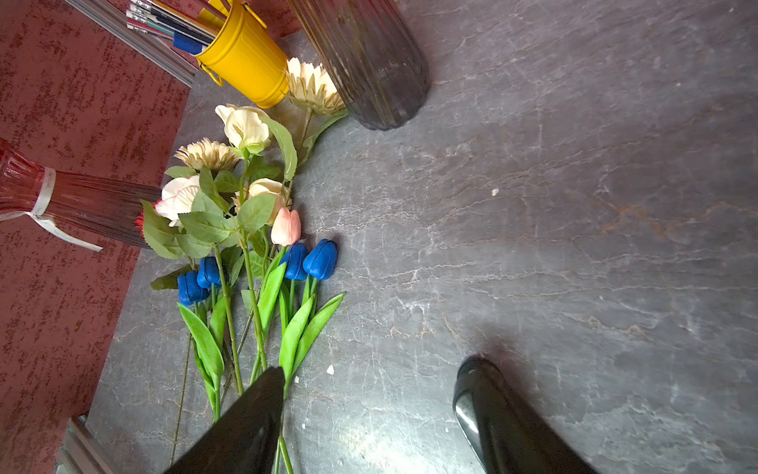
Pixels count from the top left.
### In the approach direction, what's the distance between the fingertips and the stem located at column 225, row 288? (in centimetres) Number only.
22.8

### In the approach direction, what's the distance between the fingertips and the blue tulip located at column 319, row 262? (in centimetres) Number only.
18.8

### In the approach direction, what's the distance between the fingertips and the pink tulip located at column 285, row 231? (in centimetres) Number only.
23.2

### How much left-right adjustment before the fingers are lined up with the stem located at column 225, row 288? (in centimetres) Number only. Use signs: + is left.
20.6

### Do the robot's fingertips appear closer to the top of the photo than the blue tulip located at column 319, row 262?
no

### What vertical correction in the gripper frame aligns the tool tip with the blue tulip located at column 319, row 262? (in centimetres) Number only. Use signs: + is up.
-7.3

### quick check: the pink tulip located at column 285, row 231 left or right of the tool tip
left

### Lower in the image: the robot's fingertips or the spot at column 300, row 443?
the spot at column 300, row 443

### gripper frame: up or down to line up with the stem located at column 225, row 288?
down

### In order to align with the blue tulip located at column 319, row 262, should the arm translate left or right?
left

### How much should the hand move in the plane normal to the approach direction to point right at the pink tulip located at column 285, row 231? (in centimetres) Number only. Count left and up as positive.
11.2, -5.9

